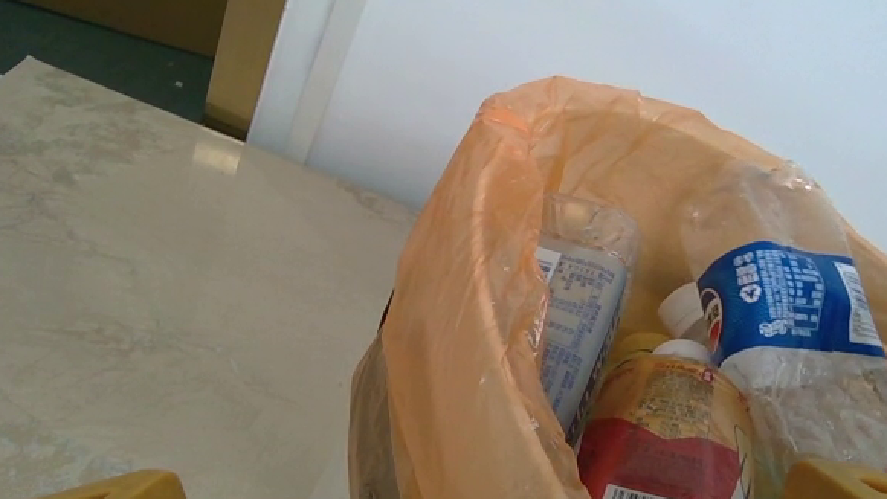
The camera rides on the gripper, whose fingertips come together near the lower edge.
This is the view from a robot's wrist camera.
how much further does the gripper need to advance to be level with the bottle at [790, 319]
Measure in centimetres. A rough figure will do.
about 11 centimetres
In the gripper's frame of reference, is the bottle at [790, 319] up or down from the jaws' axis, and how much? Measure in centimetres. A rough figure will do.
down 3 centimetres
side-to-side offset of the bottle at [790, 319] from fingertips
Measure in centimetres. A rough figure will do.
right 11 centimetres
